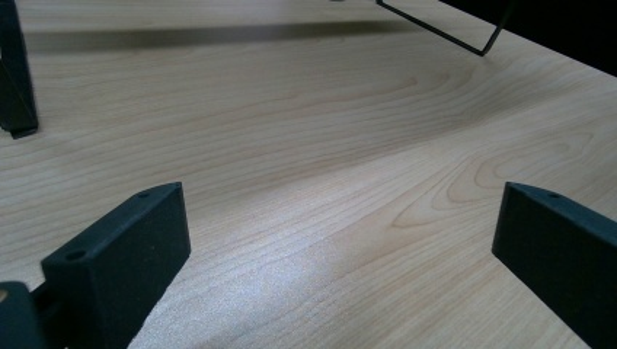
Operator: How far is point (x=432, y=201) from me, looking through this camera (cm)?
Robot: I'd say 17.3 centimetres.
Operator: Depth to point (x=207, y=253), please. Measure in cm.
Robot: 12.5 centimetres.
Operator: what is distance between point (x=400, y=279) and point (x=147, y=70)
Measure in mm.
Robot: The distance is about 215 millimetres.
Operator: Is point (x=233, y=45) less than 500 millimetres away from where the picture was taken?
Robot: Yes.
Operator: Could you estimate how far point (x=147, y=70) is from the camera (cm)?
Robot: About 22.5 centimetres.
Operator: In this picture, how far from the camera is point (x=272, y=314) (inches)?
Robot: I'd say 4.4 inches.
